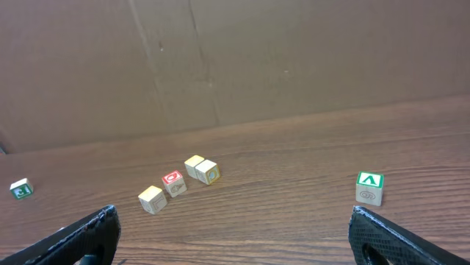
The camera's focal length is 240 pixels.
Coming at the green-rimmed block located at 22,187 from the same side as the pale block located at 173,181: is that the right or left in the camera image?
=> right
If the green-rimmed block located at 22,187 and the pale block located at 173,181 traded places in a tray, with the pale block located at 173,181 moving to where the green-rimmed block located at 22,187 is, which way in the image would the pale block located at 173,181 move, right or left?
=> left
